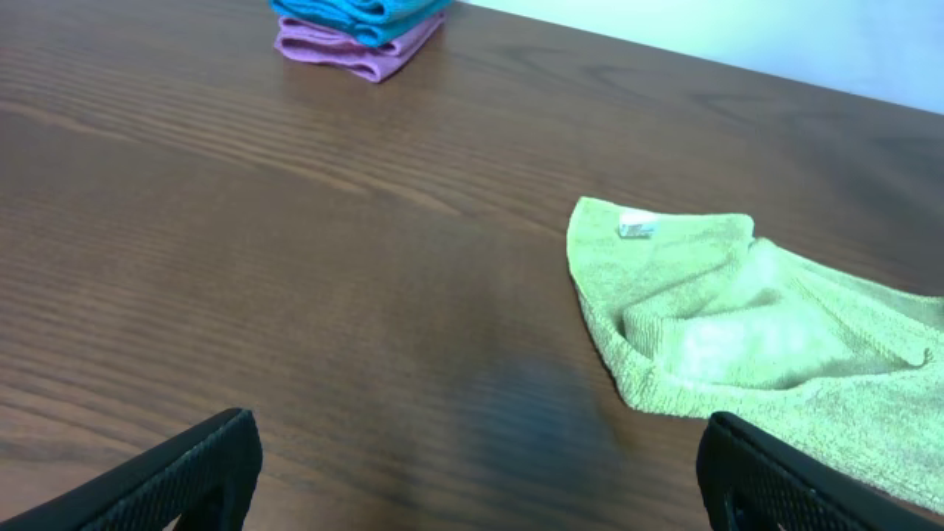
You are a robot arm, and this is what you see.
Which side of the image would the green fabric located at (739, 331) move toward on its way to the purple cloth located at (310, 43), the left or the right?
Left
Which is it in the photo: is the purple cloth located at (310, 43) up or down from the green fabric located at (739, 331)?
Up
